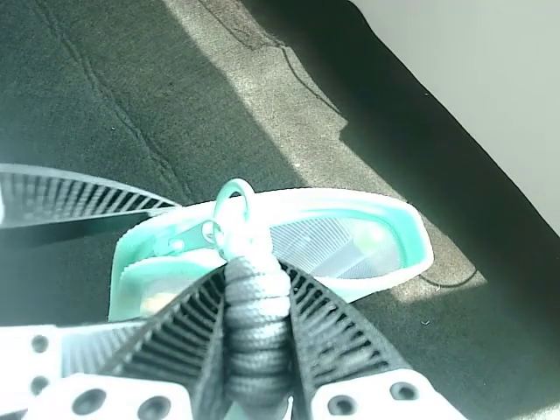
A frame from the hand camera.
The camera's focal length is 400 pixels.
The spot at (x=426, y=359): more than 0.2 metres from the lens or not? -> yes
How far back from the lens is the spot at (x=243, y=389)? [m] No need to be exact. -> 0.10 metres
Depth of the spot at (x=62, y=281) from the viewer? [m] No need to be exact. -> 0.33 metres
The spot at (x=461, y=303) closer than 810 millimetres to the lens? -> yes
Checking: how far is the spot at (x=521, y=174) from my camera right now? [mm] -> 415 millimetres
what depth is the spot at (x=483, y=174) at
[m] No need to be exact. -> 0.48 metres
